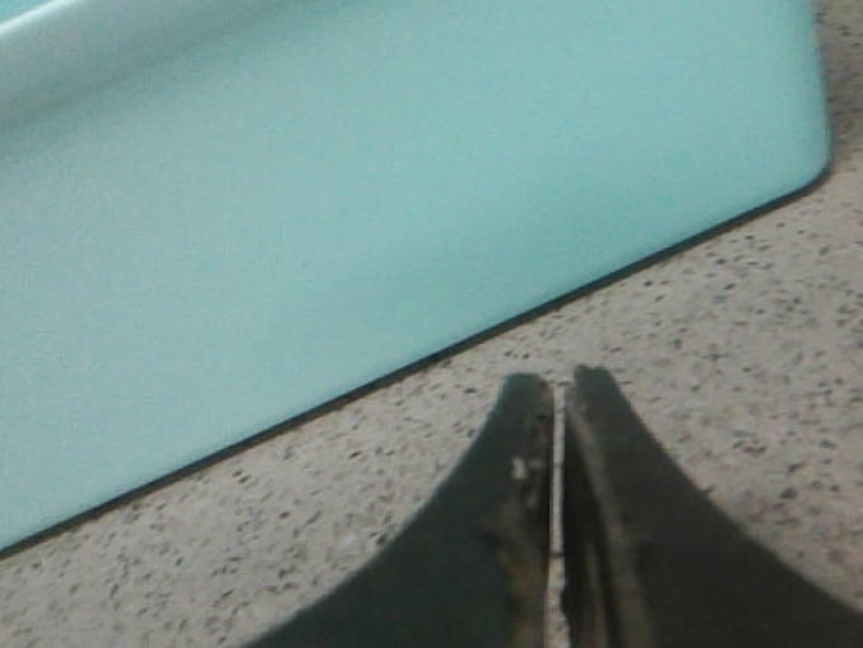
Operator: For the next grasp on the box at <363, 163>, shift left or shift right? Return JSON.
Robot: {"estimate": "left"}
Operator: How far does the TCP still need to travel forward to reach the level of the box at <363, 163> in centimeters? Roughly is fine. Return JSON.
Robot: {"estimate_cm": 7}
